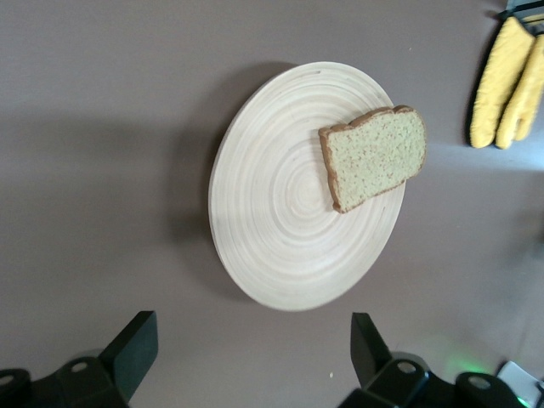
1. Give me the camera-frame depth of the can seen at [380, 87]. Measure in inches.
can't see any can
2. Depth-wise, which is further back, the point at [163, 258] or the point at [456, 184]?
the point at [456, 184]
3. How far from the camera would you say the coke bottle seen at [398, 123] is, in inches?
no coke bottle in this image
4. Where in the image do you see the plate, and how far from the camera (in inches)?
[280, 212], 16.2 in
